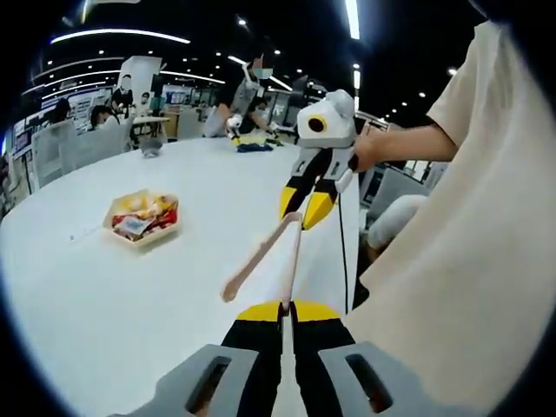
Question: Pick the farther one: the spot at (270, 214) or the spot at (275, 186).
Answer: The spot at (275, 186).

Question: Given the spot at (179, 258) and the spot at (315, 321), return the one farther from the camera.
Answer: The spot at (179, 258).

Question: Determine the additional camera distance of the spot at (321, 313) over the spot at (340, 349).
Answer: 3.4 cm.

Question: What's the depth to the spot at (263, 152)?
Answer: 117.6 cm.

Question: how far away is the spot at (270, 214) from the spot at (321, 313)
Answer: 45.1 cm.

